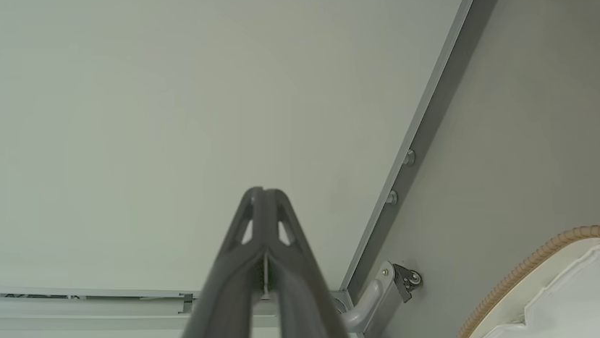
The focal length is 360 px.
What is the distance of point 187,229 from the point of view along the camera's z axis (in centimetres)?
75.2

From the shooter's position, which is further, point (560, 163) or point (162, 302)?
point (162, 302)

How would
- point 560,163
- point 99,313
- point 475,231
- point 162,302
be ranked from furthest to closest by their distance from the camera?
point 162,302, point 99,313, point 475,231, point 560,163

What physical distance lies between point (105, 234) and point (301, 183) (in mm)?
429

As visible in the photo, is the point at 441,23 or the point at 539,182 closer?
the point at 539,182

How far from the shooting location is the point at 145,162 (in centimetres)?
64.4

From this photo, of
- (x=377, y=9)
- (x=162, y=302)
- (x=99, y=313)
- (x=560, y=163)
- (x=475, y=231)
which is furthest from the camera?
(x=162, y=302)

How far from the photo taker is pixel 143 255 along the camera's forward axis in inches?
29.83

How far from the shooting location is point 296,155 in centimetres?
71.4

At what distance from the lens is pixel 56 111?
54.8 centimetres

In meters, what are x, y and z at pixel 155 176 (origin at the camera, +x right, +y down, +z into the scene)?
(-0.283, 0.016, 0.666)

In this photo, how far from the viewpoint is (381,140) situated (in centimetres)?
73.8

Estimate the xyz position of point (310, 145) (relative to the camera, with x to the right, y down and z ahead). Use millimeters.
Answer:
(19, -45, 709)

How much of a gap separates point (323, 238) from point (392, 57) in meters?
0.432

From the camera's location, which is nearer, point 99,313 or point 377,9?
point 377,9

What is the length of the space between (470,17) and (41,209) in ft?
2.954

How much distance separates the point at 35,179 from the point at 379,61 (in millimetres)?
660

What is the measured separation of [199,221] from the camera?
74.9 centimetres

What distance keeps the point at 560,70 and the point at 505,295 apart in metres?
0.326

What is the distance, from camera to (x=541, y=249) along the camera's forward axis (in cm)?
39.1

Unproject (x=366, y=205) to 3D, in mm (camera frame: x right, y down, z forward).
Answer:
(148, 82, 828)

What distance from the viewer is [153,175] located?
2.174 ft

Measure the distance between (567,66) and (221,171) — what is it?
1.861 feet
